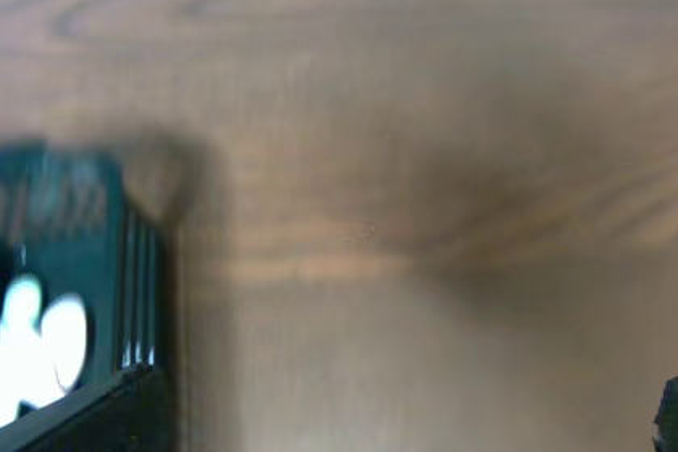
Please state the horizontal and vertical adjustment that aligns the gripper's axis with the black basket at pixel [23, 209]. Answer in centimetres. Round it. left: 23; down: 5
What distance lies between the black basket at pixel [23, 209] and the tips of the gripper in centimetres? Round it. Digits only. 31
